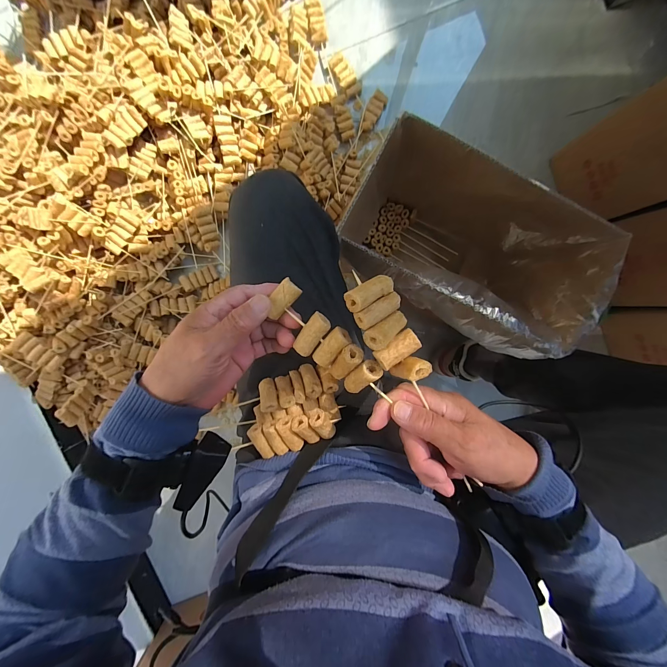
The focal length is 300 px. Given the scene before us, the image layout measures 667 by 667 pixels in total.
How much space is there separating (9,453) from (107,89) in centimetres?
89.6

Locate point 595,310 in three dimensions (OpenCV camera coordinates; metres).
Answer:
(0.372, -0.033, 0.420)

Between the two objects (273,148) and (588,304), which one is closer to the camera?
(588,304)

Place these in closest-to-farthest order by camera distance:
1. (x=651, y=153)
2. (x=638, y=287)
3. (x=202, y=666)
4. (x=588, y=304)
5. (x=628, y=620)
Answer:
(x=202, y=666)
(x=628, y=620)
(x=588, y=304)
(x=651, y=153)
(x=638, y=287)

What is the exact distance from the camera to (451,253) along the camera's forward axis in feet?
2.255

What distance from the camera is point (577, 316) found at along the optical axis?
0.434 meters

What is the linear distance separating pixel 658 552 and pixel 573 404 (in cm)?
97.1

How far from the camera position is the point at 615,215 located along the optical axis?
2.011 ft

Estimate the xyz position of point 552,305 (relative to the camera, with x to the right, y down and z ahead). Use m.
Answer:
(0.348, -0.045, 0.469)

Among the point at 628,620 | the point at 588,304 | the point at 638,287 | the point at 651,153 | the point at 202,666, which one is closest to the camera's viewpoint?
the point at 202,666

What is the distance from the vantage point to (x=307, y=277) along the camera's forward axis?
0.375 m

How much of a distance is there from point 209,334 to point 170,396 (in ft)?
0.183

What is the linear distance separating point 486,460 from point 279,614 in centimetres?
18.0

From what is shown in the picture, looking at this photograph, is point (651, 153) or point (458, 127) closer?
point (651, 153)

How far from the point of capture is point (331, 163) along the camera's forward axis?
0.687m

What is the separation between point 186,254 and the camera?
2.277 feet

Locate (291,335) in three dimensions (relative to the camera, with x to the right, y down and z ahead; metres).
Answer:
(-0.039, 0.002, 0.275)

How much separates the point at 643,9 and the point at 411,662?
122.6 centimetres

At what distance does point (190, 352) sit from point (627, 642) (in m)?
0.421

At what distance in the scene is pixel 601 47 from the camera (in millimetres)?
700

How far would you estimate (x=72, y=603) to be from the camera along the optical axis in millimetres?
220

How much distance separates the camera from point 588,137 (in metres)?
0.624

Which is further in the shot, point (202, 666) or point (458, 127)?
point (458, 127)
